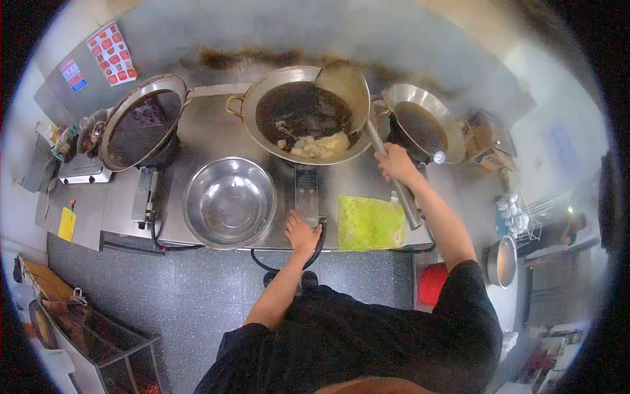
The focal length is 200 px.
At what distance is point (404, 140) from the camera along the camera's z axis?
788 millimetres

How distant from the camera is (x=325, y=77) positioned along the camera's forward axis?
2.353 feet

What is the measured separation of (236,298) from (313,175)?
115.9cm

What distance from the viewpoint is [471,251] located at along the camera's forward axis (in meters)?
0.326

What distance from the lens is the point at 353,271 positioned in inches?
60.47

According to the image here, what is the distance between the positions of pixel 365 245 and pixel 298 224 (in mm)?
302

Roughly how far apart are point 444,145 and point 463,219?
1.724 ft

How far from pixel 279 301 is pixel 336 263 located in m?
1.187

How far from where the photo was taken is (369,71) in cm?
79.1

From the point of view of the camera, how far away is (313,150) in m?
0.639

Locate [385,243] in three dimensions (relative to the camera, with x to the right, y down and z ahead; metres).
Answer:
(0.332, 0.176, 0.775)

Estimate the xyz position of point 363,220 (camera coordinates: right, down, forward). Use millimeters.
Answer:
(241, 85, 812)

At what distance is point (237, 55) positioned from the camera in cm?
76.6

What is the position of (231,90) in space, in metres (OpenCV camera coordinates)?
(-0.363, -0.541, 0.841)

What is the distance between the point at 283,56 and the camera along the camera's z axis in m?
0.727

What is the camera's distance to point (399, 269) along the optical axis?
5.200 feet

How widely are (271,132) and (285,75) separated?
0.925 ft

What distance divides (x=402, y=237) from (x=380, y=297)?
0.953 m
